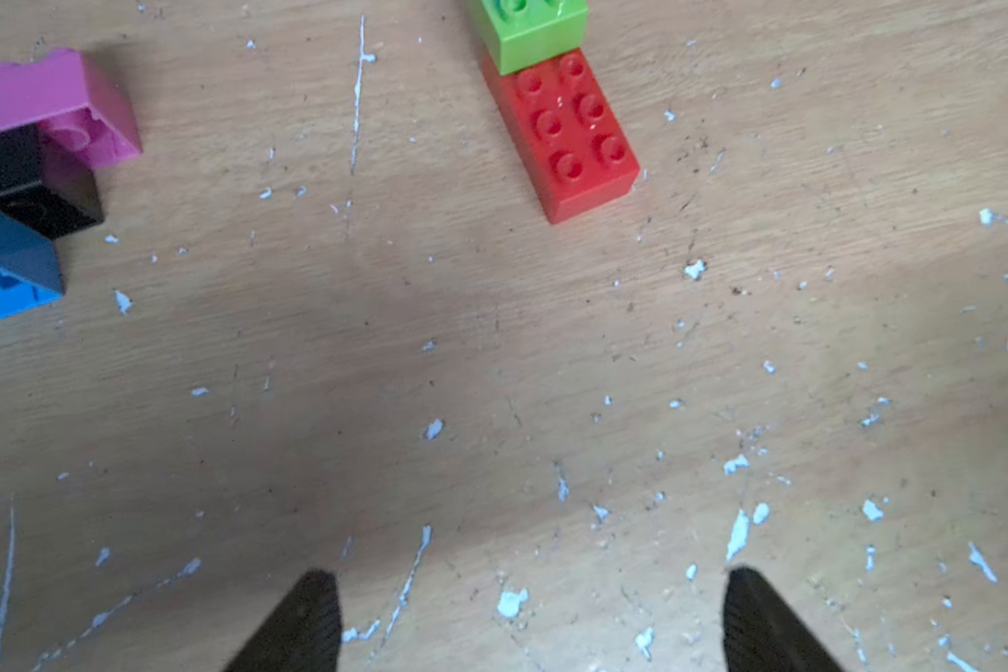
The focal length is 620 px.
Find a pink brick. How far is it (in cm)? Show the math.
Pixel: (57, 94)
Edges: (51, 135), (75, 50)
Apparent size = sqrt((75 - 51)**2 + (135 - 50)**2) = 88 px
Physical size ~ 2.5 cm
Depth = focal length * physical size / apparent size = 620 * 2.5 / 88 = 17.6 cm
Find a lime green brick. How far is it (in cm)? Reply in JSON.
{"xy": [529, 21], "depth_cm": 19.6}
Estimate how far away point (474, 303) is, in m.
0.208
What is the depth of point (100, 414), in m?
0.188
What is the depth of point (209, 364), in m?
0.195
